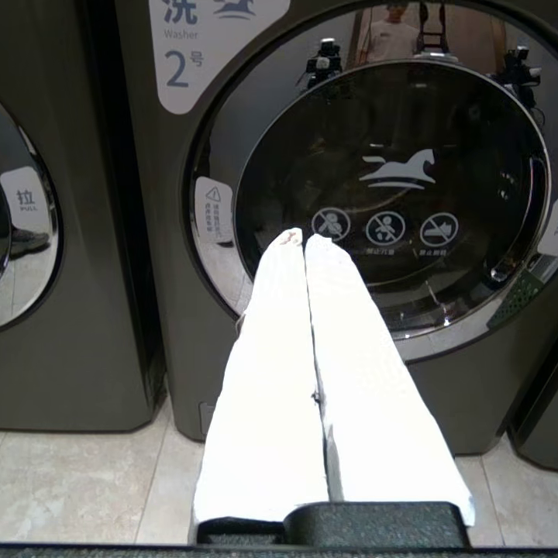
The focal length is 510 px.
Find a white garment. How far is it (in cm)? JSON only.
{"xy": [392, 36], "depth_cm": 54.1}
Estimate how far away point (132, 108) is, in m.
0.625
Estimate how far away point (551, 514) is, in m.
0.959
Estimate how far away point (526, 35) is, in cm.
53.4
